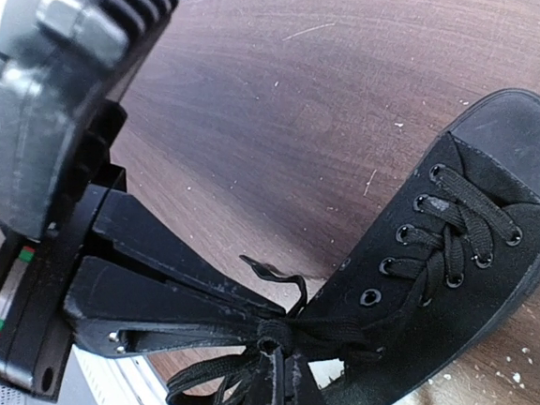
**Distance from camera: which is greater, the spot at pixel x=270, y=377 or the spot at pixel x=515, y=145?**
The spot at pixel x=515, y=145

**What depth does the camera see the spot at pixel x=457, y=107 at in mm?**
172 mm

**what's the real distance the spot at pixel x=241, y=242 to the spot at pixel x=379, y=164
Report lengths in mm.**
118 mm

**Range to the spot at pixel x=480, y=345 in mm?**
133 mm

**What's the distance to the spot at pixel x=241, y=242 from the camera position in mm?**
244 mm

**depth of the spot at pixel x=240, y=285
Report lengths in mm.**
113 mm

